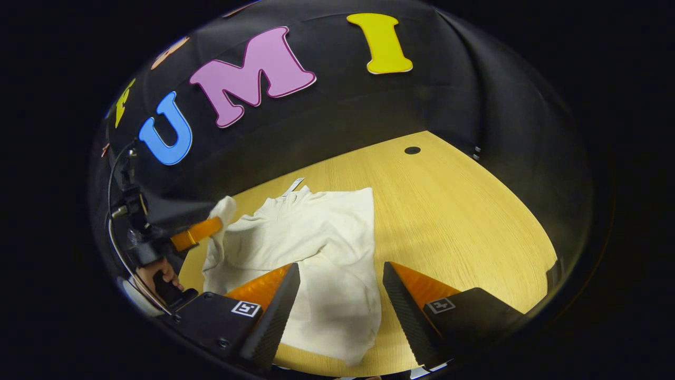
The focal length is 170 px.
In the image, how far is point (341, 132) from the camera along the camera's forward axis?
0.581 m

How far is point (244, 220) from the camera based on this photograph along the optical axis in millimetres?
515

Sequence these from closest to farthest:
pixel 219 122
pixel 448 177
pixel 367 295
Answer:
pixel 367 295
pixel 448 177
pixel 219 122

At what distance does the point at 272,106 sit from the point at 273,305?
559mm

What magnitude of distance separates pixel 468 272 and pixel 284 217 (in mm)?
459

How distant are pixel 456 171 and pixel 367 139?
0.369 meters

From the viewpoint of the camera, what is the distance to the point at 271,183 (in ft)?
2.296

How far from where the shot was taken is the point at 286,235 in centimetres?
39.3

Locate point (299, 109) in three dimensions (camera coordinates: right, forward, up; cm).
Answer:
(-12.3, 47.3, 30.8)

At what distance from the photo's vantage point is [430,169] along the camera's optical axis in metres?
0.426

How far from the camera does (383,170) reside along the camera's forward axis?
0.500 meters

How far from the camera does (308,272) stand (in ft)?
0.955

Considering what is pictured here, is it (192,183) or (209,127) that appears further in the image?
(192,183)

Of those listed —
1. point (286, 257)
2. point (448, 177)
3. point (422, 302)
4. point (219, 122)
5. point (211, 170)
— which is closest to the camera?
point (422, 302)

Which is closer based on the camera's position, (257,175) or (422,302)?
(422,302)

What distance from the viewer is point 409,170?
1.492 ft

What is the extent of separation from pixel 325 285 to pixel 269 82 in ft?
1.948

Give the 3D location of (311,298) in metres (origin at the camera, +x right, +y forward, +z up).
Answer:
(-0.045, 0.238, -0.202)

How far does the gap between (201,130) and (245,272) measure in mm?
556

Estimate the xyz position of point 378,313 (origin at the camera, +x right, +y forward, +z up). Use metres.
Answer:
(0.059, 0.187, -0.200)

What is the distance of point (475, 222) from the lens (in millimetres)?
246

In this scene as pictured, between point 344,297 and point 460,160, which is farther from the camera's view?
point 460,160

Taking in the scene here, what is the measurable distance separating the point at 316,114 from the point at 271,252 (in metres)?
0.482
